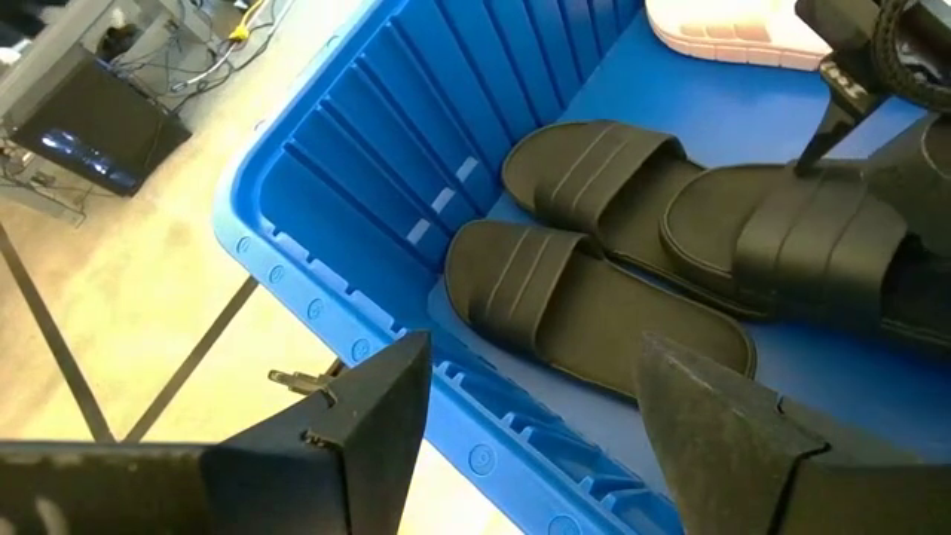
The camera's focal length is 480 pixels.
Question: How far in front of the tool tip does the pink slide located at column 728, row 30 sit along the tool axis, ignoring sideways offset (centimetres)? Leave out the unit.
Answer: 31.8

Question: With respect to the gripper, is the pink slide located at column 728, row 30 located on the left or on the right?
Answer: right

